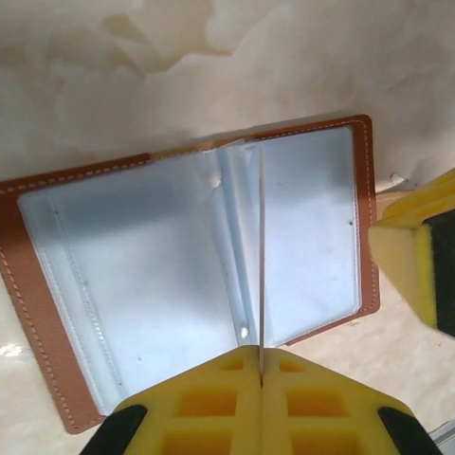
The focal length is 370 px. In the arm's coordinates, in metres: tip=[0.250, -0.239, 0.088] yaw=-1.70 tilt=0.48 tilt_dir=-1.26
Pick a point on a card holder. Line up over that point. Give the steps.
Card holder: pixel (139, 251)
Going straight down, the gripper lands at: (188, 272)
Gap right in the image: about -0.019 m
Gap up in the image: about 0.011 m
Image right, in the arm's axes = (cos(yaw), sin(yaw)) = (cos(-1.70), sin(-1.70)) = (-0.129, -0.992)
Image up, in the arm's axes = (-sin(yaw), cos(yaw)) = (0.992, -0.129)
Move = gap right * image right + gap up * image up = -0.019 * (-0.129, -0.992) + 0.011 * (0.992, -0.129) = (0.013, 0.017) m
New position = tip + move = (0.250, -0.239) + (0.013, 0.017) = (0.263, -0.222) m
Distance to move = sqrt(0.013^2 + 0.017^2) = 0.021 m
Lined up before the move (within 0.02 m)? 0.021 >= 0.02, so no
